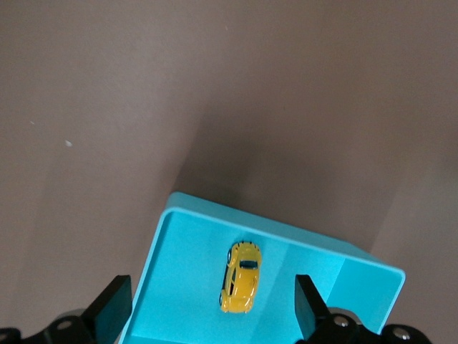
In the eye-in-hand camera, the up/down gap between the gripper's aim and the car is 4 inches down.
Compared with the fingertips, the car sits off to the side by 1 inch to the right.
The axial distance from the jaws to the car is 8 inches.
